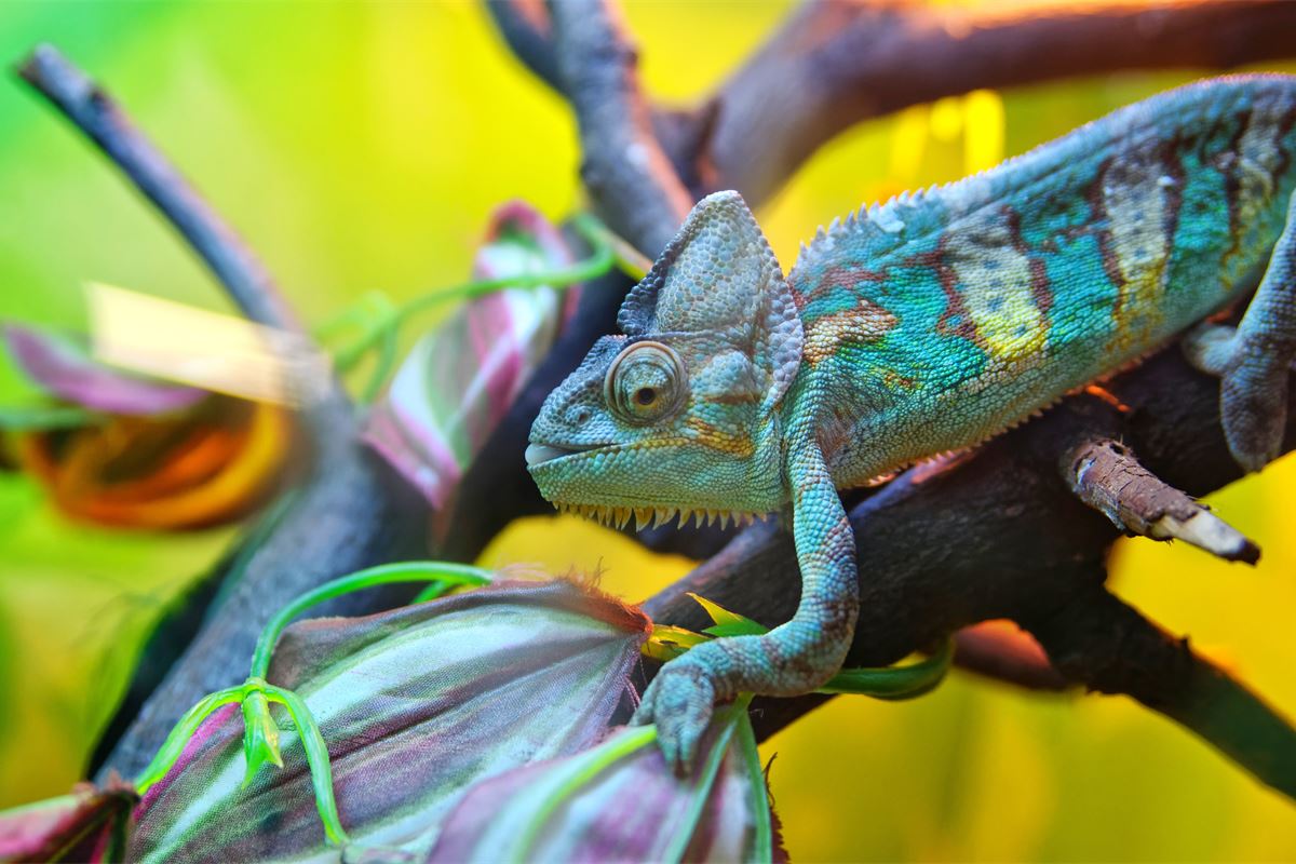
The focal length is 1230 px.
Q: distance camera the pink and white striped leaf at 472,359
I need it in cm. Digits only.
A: 20.3
